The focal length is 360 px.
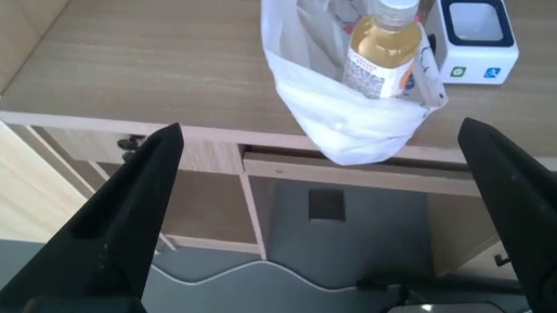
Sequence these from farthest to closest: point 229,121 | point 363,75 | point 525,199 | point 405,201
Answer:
point 405,201, point 229,121, point 363,75, point 525,199

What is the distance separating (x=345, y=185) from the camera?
1.170m

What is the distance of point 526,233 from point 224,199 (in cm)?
95.5

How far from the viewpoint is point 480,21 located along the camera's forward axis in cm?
46.2

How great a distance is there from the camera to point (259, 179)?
2.498 ft

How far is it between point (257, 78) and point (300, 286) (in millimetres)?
704

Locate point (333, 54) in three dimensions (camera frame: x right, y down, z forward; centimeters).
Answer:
(7.4, -13.8, 48.5)

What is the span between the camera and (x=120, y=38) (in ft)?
1.745

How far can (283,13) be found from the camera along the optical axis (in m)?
0.436

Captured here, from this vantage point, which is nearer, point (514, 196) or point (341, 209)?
point (514, 196)

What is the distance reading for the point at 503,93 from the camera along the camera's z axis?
475 millimetres

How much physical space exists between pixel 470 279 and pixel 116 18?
101.0cm

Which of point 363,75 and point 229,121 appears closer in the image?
point 363,75

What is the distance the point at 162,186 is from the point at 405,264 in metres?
1.046

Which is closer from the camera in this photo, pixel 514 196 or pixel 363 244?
pixel 514 196

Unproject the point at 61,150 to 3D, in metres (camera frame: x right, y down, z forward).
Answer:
(-0.354, -0.011, 0.588)

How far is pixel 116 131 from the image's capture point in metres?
0.467

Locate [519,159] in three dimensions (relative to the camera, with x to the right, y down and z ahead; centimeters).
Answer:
(6.8, 0.1, 9.9)

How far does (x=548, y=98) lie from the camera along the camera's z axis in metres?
0.472

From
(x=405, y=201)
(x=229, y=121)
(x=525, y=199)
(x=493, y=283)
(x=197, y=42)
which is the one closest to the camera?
(x=525, y=199)

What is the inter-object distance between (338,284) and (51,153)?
2.532 ft

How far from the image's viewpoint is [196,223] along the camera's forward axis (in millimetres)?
981

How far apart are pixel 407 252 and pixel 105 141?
0.873 metres
